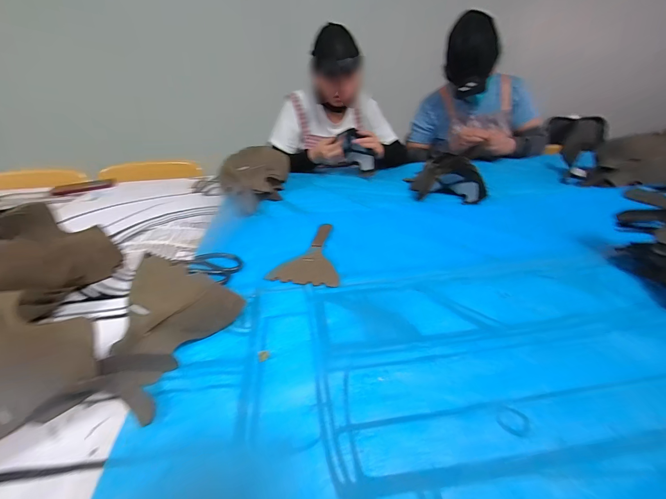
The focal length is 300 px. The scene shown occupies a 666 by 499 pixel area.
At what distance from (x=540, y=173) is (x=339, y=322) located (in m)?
0.72

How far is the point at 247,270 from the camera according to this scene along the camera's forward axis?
0.51 metres

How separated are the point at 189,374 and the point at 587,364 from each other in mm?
443

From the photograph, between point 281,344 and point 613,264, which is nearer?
point 281,344

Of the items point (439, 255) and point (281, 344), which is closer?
point (281, 344)

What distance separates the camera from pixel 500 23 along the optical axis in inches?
50.71

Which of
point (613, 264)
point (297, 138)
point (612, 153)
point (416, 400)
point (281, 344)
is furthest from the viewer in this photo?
point (297, 138)

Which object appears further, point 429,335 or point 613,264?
point 613,264

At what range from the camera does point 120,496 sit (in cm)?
23.9

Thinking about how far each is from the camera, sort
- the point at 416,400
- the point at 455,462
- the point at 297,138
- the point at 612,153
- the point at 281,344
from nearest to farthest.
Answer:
the point at 455,462
the point at 416,400
the point at 281,344
the point at 612,153
the point at 297,138

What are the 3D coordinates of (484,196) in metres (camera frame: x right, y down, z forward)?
(0.333, -0.118, 0.657)

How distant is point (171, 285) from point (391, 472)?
0.971ft

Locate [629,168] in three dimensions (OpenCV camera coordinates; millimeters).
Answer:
(600, -164, 601)

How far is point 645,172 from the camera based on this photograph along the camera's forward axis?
1.784 feet

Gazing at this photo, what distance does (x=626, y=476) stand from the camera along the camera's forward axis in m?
0.24

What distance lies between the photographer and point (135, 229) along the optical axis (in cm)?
66.5

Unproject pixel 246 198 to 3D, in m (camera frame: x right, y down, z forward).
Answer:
(-0.208, -0.124, 0.715)

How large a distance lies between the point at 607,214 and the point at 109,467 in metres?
0.70

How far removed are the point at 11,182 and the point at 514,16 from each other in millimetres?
1942

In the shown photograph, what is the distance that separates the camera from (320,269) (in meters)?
0.51

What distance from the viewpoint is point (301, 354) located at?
0.36 meters

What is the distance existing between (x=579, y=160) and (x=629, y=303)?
47.2 cm

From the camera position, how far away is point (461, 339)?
375 millimetres
